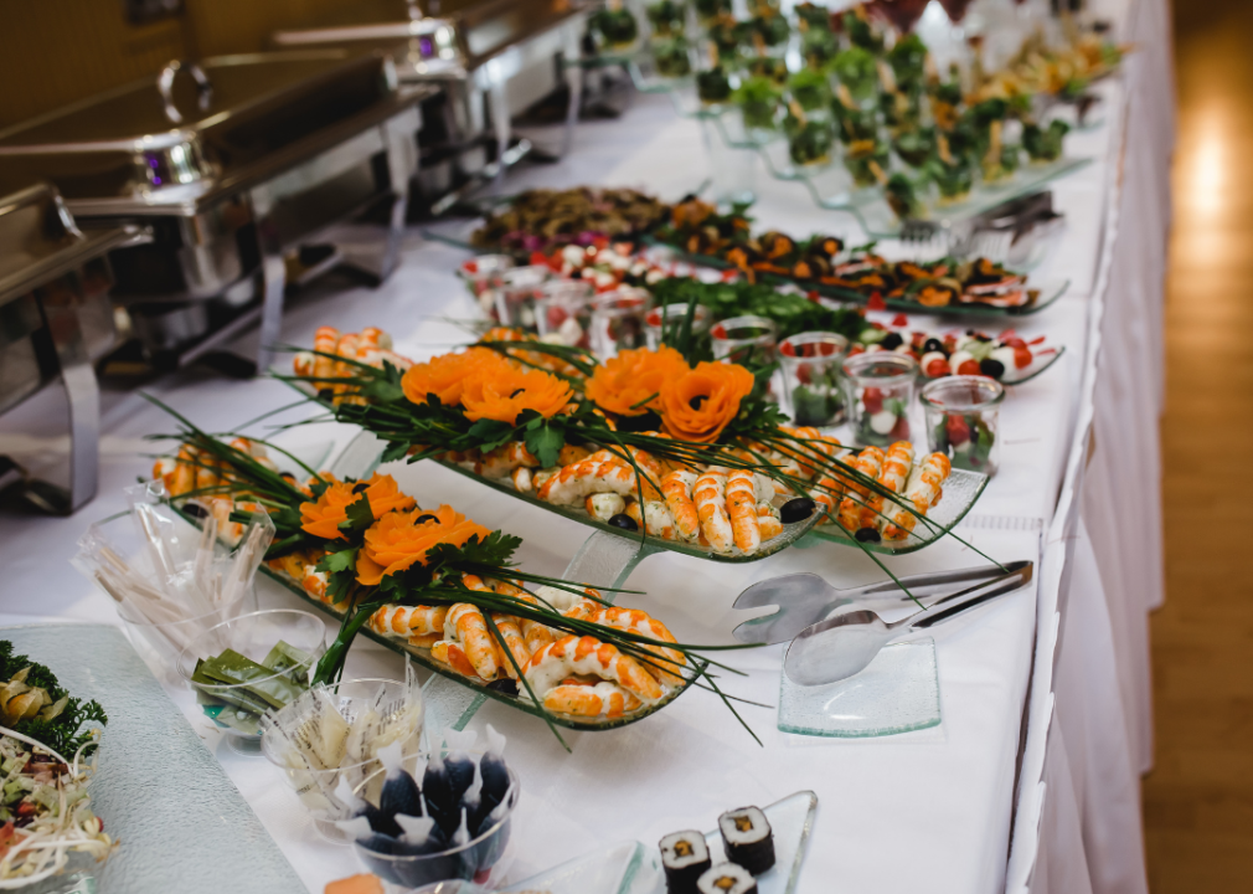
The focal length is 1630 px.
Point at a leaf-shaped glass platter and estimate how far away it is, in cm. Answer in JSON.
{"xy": [926, 525], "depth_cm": 117.2}
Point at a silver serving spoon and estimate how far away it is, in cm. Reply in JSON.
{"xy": [871, 632], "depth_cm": 108.3}
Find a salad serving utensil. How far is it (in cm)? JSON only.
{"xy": [830, 600], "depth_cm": 113.5}
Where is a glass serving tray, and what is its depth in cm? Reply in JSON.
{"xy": [479, 686], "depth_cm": 106.7}
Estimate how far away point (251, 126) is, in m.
1.66
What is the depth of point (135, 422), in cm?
168.2
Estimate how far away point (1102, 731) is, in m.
1.29
